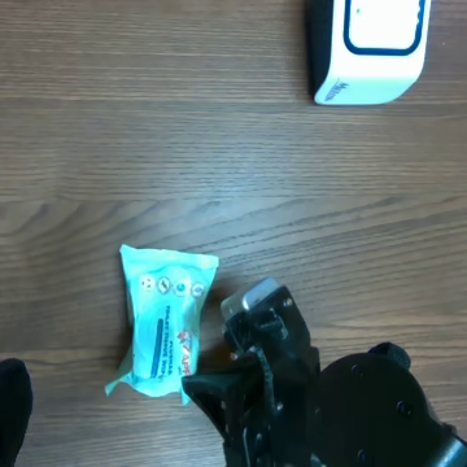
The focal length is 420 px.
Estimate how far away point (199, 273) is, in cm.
37.4
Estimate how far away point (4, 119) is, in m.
0.352
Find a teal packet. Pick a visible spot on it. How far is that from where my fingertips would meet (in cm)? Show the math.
Where the fingertips would meet: pixel (241, 383), depth: about 9.5 cm
Teal packet: pixel (169, 276), depth: about 36.1 cm
Forward = object depth - fingertip depth = 36.1 - 9.5 = 26.6 cm
Right of the fingertips: about -6.4 cm
Down from the fingertips: about 0.2 cm
Straight-line distance = sqrt(forward^2 + right^2 + down^2) = sqrt(26.6^2 + (-6.4)^2 + 0.2^2) = 27.4 cm
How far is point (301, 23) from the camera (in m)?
0.411
